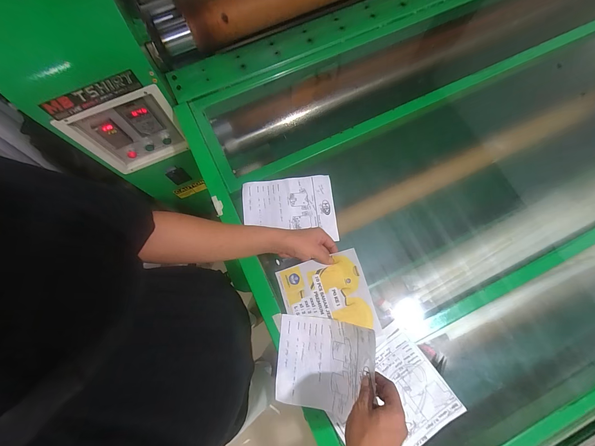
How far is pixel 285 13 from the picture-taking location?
2.321 feet

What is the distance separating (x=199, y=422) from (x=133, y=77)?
631mm

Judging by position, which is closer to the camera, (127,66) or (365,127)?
(127,66)

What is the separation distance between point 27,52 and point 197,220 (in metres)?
0.460

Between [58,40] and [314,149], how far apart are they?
53.9 cm

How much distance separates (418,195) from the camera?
2.874ft

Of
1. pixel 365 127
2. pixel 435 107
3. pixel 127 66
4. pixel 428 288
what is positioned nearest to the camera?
pixel 127 66

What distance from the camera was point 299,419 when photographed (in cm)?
121.2

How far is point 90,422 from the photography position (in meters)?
0.187

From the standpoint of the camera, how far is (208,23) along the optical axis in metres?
0.635

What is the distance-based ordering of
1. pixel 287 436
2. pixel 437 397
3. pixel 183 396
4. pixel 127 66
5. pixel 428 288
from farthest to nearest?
pixel 287 436 → pixel 428 288 → pixel 127 66 → pixel 437 397 → pixel 183 396

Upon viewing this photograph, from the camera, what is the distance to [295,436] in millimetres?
1166

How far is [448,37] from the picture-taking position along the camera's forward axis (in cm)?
86.9

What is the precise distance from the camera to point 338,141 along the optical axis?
653 millimetres

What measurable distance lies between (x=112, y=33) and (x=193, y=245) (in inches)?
17.48

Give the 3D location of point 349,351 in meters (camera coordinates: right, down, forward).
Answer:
(0.097, 0.238, 0.483)

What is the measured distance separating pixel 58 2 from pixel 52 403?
634 millimetres

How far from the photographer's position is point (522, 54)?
70.1 cm

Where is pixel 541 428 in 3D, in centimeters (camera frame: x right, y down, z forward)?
(45.7, 38.4, 48.8)

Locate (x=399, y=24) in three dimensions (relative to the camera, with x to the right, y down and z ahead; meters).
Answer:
(0.289, -0.566, 0.743)

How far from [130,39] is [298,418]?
1485 millimetres

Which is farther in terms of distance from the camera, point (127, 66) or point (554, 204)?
point (554, 204)

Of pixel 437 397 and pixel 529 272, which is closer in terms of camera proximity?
pixel 437 397
